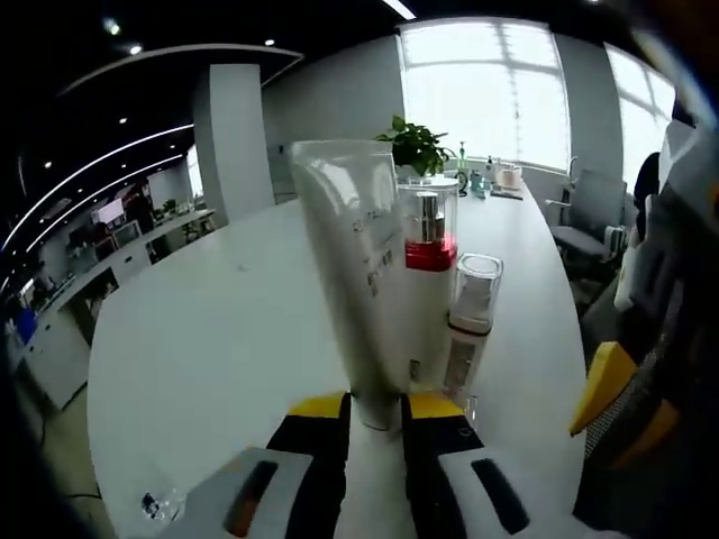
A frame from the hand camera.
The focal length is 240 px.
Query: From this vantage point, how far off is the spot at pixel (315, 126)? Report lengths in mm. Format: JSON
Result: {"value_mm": 2480}
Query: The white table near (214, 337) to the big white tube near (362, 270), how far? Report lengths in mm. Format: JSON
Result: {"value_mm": 299}
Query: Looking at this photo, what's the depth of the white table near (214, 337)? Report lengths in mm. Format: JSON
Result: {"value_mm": 270}
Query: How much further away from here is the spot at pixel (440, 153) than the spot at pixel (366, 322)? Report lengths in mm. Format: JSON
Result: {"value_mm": 909}
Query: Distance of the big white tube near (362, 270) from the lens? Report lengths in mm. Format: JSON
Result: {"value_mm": 76}
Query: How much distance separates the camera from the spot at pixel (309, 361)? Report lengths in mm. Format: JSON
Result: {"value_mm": 231}
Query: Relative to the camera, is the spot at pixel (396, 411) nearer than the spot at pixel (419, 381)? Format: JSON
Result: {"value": true}
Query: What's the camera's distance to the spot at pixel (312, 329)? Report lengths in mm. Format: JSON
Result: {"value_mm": 275}
